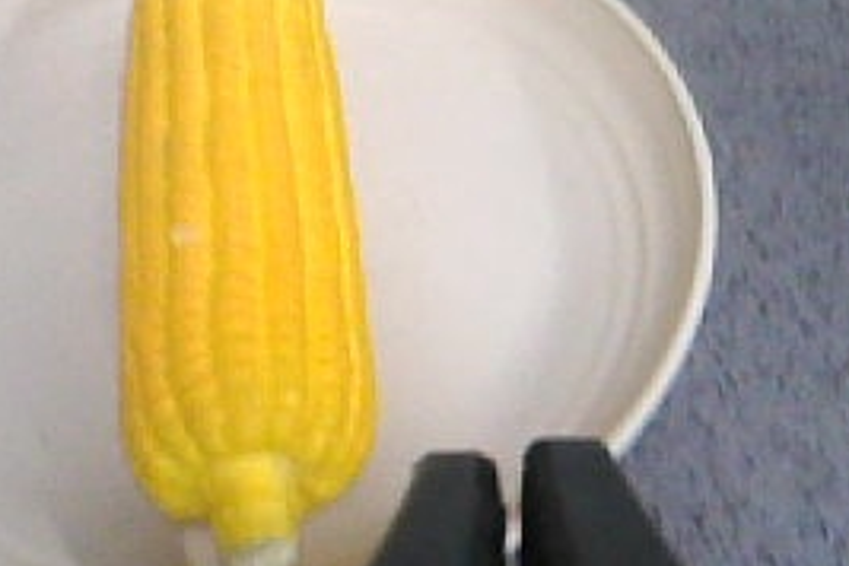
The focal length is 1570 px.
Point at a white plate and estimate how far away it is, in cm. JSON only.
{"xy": [529, 157], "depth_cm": 36.4}
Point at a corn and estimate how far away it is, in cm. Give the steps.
Position in the image: (246, 325)
Opposite edges: (122, 197), (351, 197)
Span in pixels = 351 - 122 = 229 px
True span ≈ 4.5 cm
Depth = focal length × true span / span in pixels = 1570 × 4.5 / 229 = 30.9 cm
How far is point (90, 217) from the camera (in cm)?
36.0
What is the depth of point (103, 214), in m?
0.361
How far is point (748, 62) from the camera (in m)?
0.391
